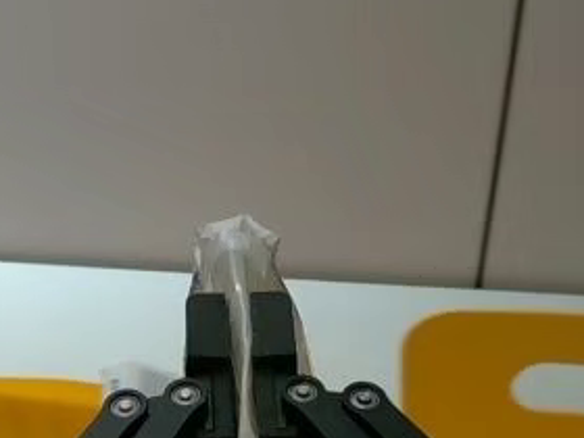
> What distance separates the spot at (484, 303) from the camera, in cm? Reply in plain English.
From where the picture was taken, the spot at (484, 303) is about 57.7 centimeters away.
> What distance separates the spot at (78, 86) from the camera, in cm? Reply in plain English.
From where the picture was taken, the spot at (78, 86) is about 52.2 centimeters away.
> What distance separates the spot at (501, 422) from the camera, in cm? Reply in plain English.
From where the picture was taken, the spot at (501, 422) is about 42.6 centimeters away.
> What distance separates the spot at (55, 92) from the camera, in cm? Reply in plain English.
From where the picture was taken, the spot at (55, 92) is about 52.6 centimeters away.
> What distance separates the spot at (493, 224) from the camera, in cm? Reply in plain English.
From where the picture was taken, the spot at (493, 224) is about 57.3 centimeters away.
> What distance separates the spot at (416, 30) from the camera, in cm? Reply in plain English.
From where the picture was taken, the spot at (416, 30) is about 49.4 centimeters away.
